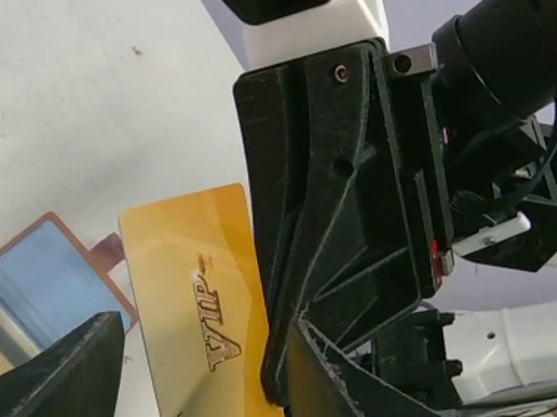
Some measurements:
closer one (the spot at pixel (373, 292), the spot at pixel (0, 11))	The spot at pixel (373, 292)
measured distance the spot at pixel (0, 11) to the spot at pixel (340, 182)	38 cm
the spot at pixel (327, 138)–the spot at pixel (373, 292) distance	6 cm
the spot at pixel (547, 101) vs the spot at pixel (340, 182) farther	The spot at pixel (547, 101)
the spot at pixel (327, 138) camera depth	21 cm
the spot at pixel (328, 153) depth	21 cm
the spot at pixel (423, 297) range from camera	23 cm
